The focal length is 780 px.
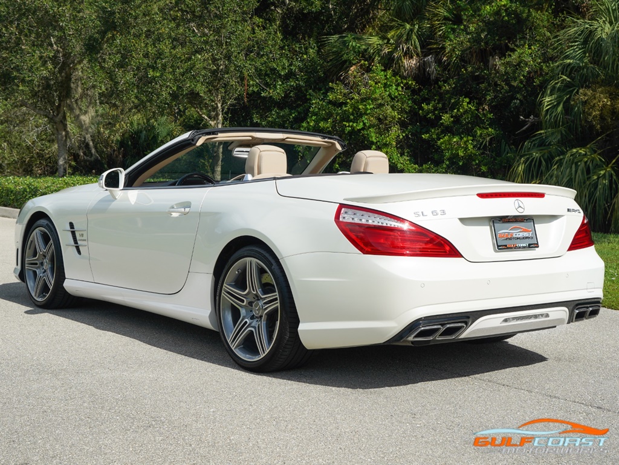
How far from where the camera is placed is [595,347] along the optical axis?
5.49 m

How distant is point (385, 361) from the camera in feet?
16.3

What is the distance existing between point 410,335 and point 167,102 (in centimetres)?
1692

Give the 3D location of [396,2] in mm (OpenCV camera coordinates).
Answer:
(2083, -5524, 18641)

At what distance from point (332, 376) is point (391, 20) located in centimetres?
1565

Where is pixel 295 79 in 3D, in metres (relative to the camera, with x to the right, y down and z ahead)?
(-0.39, -4.17, 21.12)

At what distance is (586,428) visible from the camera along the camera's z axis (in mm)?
3672

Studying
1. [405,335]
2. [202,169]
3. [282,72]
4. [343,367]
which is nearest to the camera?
[405,335]

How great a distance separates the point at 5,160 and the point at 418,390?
29285 millimetres

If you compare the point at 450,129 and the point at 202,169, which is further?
the point at 450,129

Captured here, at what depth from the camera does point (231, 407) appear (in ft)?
13.0

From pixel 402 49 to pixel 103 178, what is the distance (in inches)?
518

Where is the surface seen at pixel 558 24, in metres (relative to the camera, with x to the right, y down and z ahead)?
(5.30, -4.42, 16.53)

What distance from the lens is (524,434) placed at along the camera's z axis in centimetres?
360

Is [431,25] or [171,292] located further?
[431,25]

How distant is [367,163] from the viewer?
18.7 feet

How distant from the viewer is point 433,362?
495 cm

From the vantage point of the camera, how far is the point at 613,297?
7469 mm

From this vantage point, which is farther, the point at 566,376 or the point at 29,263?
the point at 29,263

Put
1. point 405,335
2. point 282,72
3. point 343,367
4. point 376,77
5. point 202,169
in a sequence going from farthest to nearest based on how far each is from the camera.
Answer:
1. point 282,72
2. point 376,77
3. point 202,169
4. point 343,367
5. point 405,335

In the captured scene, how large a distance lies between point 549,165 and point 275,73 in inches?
381

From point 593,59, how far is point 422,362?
1069 cm

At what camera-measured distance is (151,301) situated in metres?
5.47
